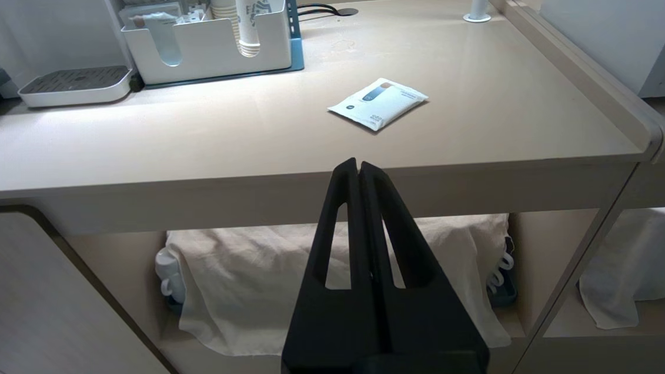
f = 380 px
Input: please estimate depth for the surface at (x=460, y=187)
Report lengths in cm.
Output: 51.3 cm
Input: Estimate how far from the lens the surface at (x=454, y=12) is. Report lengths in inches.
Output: 35.4 in
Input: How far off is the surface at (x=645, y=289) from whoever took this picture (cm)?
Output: 83.5 cm
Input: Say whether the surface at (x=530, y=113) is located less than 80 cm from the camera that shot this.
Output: Yes
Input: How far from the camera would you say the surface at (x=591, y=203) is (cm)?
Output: 55.1 cm
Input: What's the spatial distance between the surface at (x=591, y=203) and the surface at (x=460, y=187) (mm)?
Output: 205 mm
